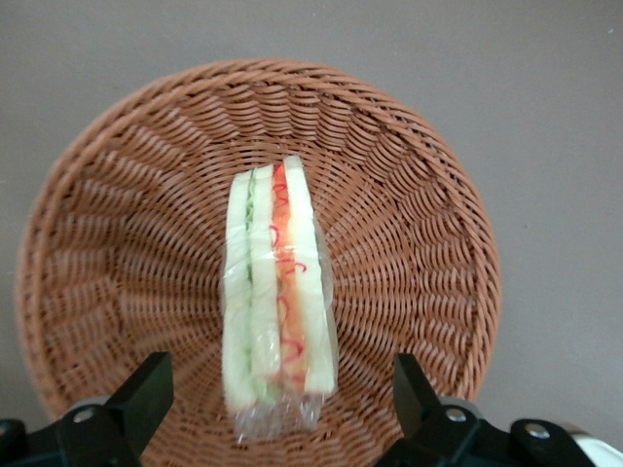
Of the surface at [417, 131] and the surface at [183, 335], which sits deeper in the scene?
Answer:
The surface at [183, 335]
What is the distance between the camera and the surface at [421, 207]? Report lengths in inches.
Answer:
10.1 inches
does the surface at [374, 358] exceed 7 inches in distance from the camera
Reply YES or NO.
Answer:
YES
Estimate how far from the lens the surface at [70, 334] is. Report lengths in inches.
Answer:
9.5 inches
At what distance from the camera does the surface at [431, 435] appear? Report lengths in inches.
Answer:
3.8 inches
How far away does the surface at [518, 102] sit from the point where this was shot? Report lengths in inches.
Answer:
11.2 inches
